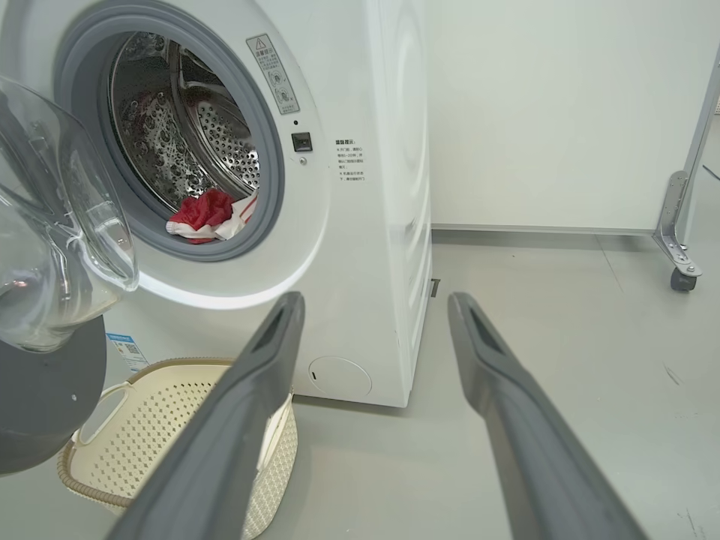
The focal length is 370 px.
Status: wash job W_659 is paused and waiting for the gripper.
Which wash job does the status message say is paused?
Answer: Wash job W_659.
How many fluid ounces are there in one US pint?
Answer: There are 16 US fluid ounces in one US pint.
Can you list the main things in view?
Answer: In view are a white washing machine with its door open, red and white fabric, a cream basket, a white panel on a frame with a caster wheel, and two grey gripper fingers.
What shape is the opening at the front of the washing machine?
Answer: The opening is round.
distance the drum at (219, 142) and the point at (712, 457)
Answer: 104.7 centimeters.
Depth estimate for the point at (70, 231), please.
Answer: 31.8 centimeters.
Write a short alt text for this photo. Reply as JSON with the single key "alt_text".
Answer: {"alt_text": "A gripper's view of an open white front-loading washing machine with red and white fabric inside and a basket on the floor."}
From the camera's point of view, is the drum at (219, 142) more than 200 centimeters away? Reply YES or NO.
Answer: NO.
